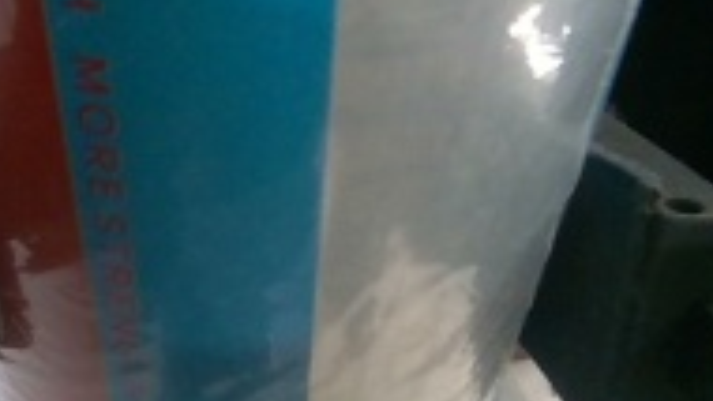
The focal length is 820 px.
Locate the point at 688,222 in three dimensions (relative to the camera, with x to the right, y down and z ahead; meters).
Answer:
(0.030, 0.002, 0.084)

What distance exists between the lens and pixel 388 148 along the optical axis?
6.5 cm

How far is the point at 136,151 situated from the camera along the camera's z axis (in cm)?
6.1

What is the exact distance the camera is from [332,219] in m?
0.07

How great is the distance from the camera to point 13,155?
63 millimetres

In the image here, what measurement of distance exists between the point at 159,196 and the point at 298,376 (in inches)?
0.92

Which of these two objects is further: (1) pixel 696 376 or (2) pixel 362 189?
(1) pixel 696 376

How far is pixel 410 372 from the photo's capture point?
0.271ft

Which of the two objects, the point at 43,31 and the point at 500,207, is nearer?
the point at 43,31

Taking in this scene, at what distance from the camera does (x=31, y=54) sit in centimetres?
5.7

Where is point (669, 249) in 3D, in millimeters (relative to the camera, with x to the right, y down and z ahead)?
(29, 5, 85)

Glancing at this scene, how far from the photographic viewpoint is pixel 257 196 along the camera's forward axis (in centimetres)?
6.4

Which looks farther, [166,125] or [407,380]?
[407,380]

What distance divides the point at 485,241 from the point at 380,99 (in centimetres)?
2.2

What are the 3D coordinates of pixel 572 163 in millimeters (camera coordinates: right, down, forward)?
(20, -4, 83)

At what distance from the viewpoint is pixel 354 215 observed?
0.221ft

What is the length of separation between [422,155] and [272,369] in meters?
0.02

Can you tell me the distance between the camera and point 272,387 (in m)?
0.08

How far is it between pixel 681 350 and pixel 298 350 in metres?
0.04

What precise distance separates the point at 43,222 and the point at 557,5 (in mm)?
44
